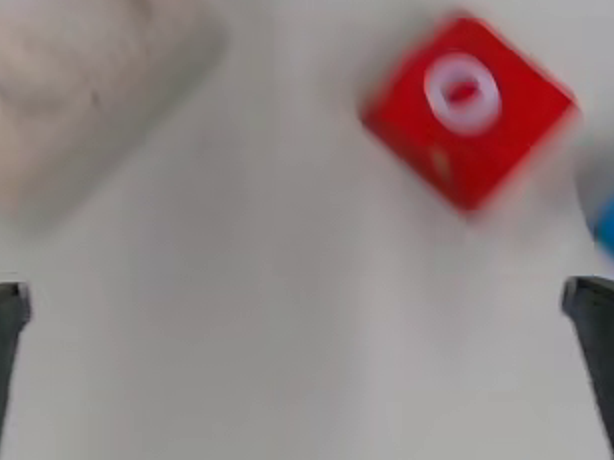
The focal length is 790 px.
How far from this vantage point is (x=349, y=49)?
0.594ft

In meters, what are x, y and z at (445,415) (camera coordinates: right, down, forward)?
(0.027, 0.037, 0.158)

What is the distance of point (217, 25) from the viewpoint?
7.08 inches

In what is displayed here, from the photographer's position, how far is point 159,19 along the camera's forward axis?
0.177m

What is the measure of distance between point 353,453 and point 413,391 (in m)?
0.017

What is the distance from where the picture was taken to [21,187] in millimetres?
161

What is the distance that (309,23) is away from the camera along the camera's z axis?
0.182 metres

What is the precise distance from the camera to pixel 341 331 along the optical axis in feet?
0.534

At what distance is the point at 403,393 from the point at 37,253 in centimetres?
8.0

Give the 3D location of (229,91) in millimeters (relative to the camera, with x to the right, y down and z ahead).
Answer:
(-18, -31, 177)

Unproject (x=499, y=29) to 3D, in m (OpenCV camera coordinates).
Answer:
(0.043, -0.045, 0.182)

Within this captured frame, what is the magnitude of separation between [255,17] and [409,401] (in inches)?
3.62

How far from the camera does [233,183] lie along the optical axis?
17.1 cm

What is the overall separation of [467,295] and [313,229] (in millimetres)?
35

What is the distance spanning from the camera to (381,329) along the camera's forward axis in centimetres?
16.3

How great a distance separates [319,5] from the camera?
0.601 ft

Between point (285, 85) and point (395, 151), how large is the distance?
0.095ft

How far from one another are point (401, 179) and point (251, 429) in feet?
0.204
